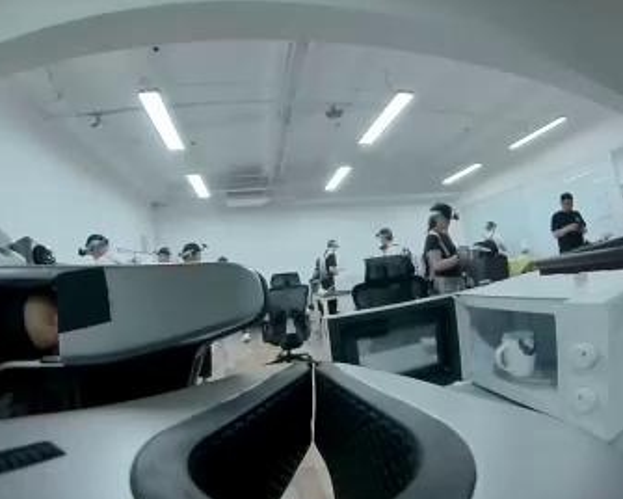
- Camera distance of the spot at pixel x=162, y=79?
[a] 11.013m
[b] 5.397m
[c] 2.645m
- c
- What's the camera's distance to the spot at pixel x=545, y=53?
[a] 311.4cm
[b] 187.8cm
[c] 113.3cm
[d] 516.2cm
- c
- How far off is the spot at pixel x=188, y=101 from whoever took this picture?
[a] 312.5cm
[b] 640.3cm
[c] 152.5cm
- a
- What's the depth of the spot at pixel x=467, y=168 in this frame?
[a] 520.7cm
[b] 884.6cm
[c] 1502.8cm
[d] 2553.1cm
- a
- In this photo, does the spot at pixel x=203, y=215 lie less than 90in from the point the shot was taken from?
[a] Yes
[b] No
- b
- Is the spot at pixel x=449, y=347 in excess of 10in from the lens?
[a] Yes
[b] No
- a
